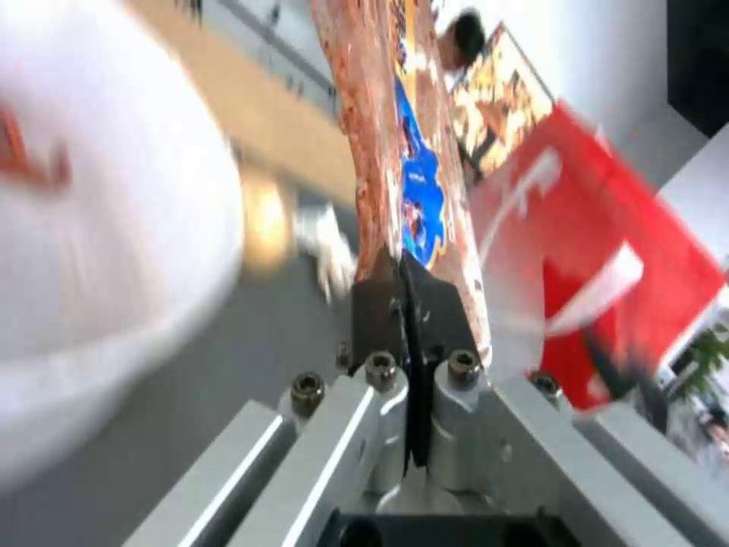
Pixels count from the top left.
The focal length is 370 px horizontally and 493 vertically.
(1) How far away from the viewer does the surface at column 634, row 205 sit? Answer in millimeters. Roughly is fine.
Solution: 314
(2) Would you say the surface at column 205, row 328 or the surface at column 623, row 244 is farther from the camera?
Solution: surface at column 623, row 244
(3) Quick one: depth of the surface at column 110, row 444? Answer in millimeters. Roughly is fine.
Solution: 184
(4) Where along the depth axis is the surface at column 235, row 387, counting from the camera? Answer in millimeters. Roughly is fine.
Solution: 254
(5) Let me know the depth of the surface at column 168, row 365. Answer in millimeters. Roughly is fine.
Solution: 226
